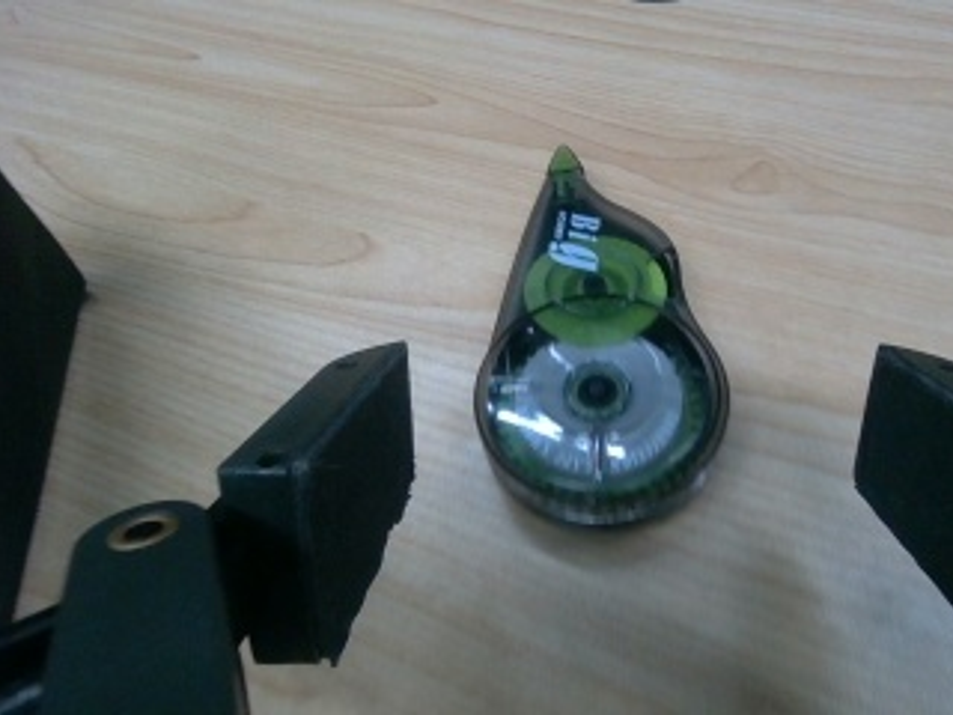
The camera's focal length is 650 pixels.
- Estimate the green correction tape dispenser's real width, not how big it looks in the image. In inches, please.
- Around 2.0 inches
